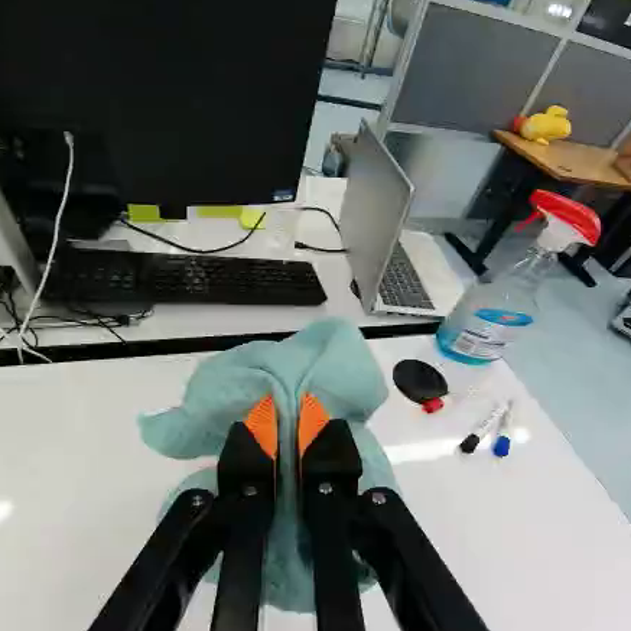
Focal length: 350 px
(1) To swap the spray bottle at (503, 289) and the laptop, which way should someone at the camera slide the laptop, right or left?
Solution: right
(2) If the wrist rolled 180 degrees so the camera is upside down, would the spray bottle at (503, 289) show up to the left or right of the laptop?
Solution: left
